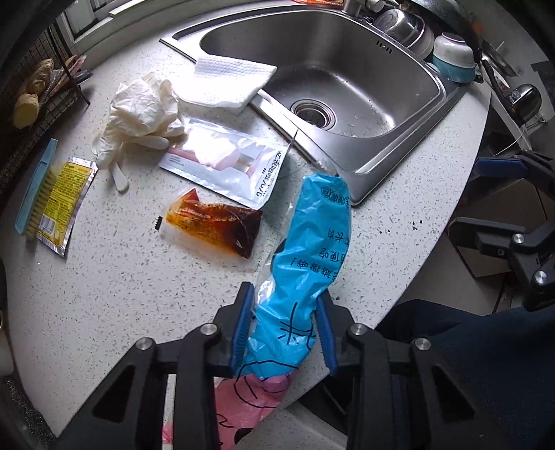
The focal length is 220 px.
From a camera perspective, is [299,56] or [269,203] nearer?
[269,203]

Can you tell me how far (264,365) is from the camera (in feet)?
0.26

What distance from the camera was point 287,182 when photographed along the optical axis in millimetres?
172

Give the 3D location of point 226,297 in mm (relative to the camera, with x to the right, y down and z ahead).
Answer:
(-36, 51, 144)

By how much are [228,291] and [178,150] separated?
0.409 ft

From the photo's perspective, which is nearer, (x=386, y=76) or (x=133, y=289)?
(x=133, y=289)

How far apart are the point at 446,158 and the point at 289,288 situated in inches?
10.45

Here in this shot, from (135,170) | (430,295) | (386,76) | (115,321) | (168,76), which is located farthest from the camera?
(430,295)

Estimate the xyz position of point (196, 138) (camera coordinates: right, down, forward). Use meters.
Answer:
(-0.072, -0.077, 0.173)

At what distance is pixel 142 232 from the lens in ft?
0.49

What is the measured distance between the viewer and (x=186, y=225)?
142mm

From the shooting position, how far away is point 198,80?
7.15 inches

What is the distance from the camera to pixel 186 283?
0.14m

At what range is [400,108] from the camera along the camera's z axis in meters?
0.41

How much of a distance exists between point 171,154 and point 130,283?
0.11 m

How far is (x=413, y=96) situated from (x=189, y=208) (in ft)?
1.66

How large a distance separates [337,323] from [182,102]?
0.23 m

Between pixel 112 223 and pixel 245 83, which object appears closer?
pixel 112 223

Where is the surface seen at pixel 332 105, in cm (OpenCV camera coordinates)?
(13.0, -28.9, 45.7)

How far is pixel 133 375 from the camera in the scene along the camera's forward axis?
46mm

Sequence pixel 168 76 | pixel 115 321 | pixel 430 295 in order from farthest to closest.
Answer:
pixel 430 295 → pixel 168 76 → pixel 115 321

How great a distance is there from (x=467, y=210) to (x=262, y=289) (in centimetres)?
130.7

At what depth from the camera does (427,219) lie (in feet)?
0.58
